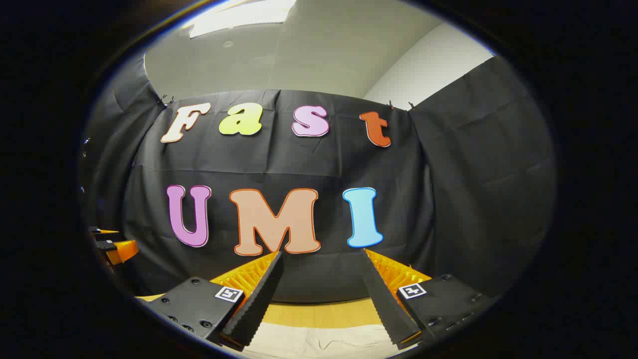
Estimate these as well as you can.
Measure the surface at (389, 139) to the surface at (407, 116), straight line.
The estimated distance from the surface at (407, 116) to the surface at (389, 139) is 42.1 cm.
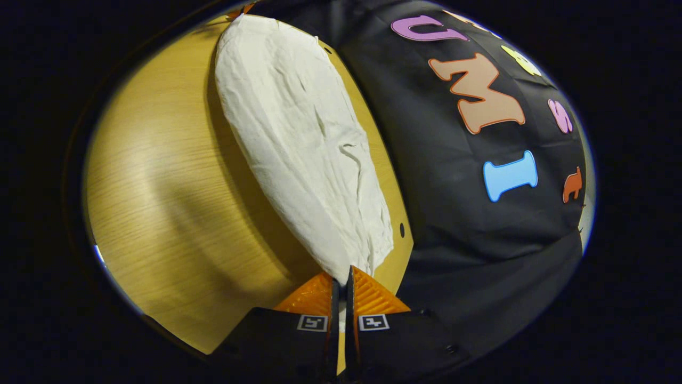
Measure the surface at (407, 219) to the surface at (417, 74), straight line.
The estimated distance from the surface at (417, 74) to the surface at (407, 219) is 70.8 cm.
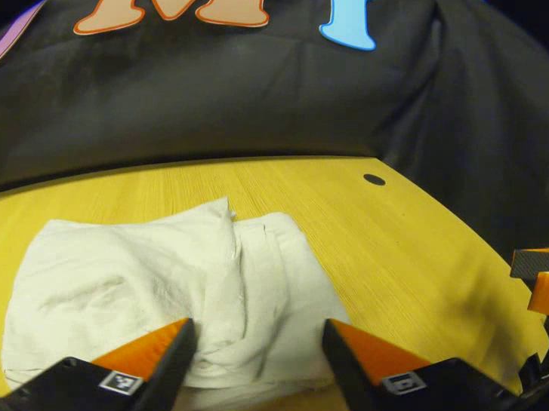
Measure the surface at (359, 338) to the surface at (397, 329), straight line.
The estimated distance from the surface at (397, 329) to the surface at (359, 338) is 15.7 cm.
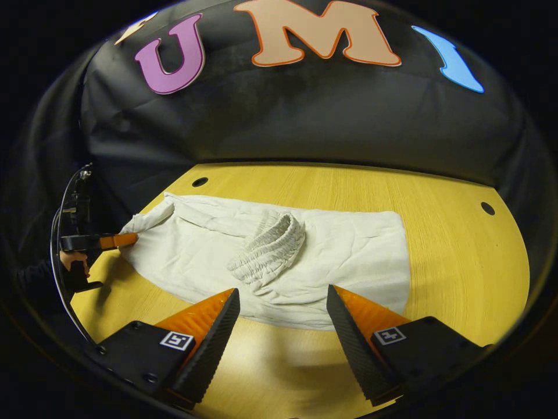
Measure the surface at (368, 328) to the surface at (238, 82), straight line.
The estimated distance from the surface at (238, 82) to the surface at (368, 328) is 56.2 cm.
